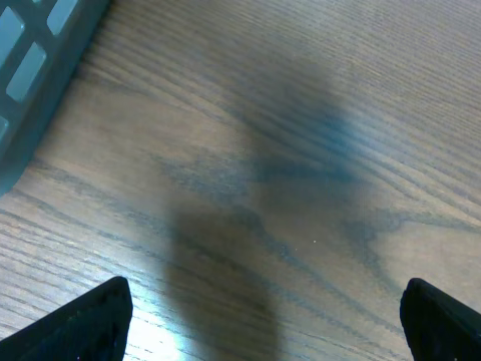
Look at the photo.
1. Left of the end effector or right of it, where's the grey plastic basket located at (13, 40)? Answer in JSON.
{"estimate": "left"}
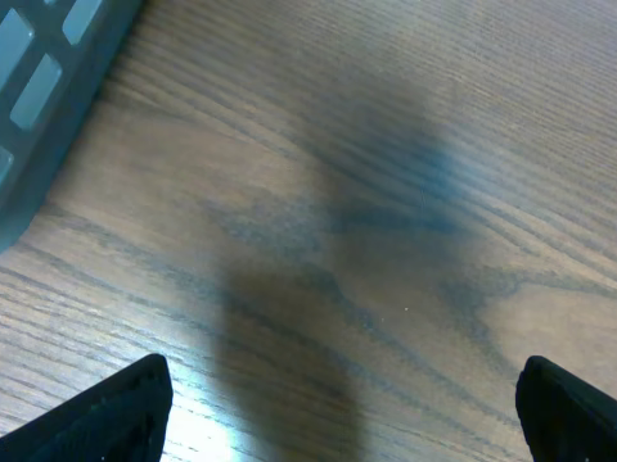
2. Left of the end effector or right of it, where's the grey plastic basket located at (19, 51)? Answer in JSON.
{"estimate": "left"}
